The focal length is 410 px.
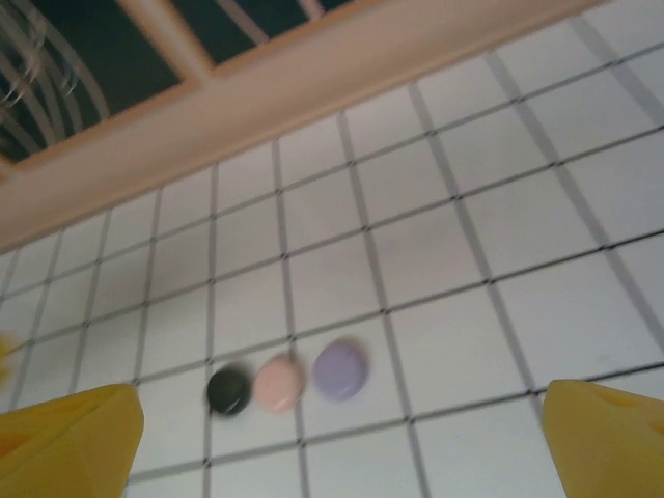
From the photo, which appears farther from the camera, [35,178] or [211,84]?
[35,178]

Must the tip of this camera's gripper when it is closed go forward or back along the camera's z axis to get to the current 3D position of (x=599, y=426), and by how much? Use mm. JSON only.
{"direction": "back", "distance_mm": 19}

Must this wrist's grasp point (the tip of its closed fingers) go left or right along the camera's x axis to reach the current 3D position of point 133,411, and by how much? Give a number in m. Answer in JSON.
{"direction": "left", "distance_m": 0.047}

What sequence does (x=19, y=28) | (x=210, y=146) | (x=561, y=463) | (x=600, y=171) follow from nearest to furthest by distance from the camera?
(x=561, y=463) < (x=600, y=171) < (x=19, y=28) < (x=210, y=146)

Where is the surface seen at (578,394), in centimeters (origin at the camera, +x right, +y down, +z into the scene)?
(4.9, 2.8, 8.0)

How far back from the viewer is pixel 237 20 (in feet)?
1.548

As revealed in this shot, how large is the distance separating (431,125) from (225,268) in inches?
11.84

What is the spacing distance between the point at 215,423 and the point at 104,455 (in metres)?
0.356

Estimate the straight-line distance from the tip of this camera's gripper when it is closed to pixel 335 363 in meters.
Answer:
0.283

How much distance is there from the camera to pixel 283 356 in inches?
16.27

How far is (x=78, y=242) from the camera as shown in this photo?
0.645 metres

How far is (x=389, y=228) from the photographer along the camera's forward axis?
438 millimetres

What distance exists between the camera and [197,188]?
1.953 feet

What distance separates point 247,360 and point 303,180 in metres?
0.232

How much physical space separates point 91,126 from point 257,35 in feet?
0.882

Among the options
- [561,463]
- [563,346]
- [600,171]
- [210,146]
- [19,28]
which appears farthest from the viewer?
[210,146]

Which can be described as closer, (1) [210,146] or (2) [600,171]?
(2) [600,171]

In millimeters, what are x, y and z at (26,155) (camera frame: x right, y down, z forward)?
(-445, -143, 592)

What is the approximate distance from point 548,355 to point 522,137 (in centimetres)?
23.1

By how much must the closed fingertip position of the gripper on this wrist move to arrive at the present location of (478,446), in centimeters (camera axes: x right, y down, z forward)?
(11.1, 11.5, 22.1)

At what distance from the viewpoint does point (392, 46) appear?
0.519 m

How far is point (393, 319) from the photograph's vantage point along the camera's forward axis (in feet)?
1.276

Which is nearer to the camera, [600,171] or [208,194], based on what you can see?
[600,171]

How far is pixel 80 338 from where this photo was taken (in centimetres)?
53.8

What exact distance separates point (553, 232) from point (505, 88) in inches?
7.80

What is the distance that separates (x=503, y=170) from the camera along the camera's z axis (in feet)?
1.379

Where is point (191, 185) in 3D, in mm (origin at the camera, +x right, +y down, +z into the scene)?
(-207, -101, 605)
